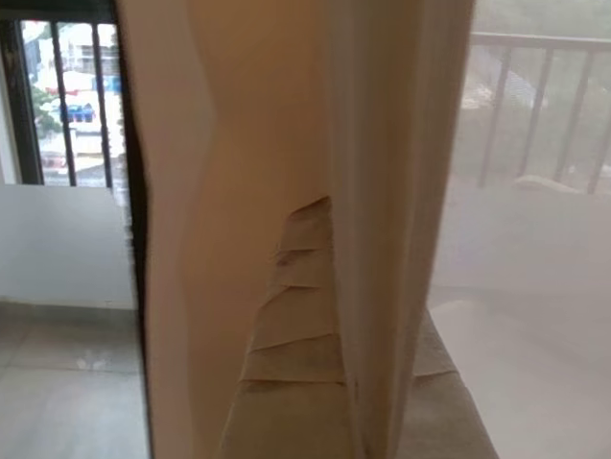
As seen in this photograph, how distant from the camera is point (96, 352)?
77.36 inches

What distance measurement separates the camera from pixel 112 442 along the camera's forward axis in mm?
1695

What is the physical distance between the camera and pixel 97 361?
1.934 metres

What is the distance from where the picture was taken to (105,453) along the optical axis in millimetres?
1663

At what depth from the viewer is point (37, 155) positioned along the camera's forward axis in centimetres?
195.2

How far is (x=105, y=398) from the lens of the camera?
1821 millimetres

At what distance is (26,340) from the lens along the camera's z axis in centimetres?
199.0

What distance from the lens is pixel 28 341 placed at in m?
1.982
